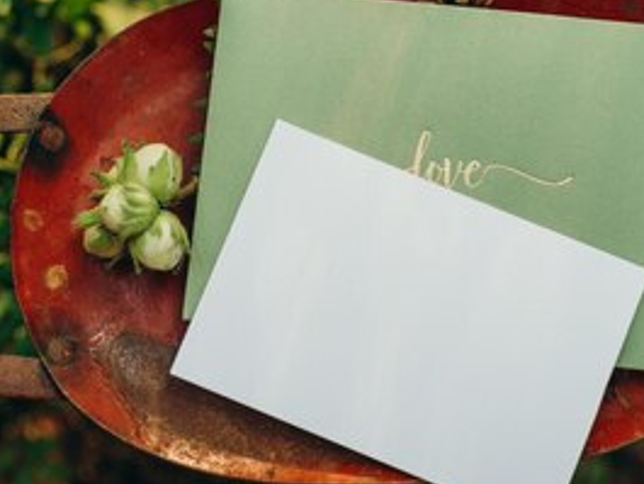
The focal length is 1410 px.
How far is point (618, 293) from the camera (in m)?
0.471
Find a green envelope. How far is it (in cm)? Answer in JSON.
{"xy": [475, 122], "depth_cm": 47.7}
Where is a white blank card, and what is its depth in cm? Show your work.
Pixel: (411, 327)
Edges: (222, 249), (596, 404)
Size in pixels = √((596 − 222)² + (404 − 249)²) = 405 px
True size ≈ 13.6 cm
Depth = focal length × true size / size in pixels = 1410 × 13.6 / 405 = 47.3 cm
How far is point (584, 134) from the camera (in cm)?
47.6
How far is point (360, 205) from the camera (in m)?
0.474
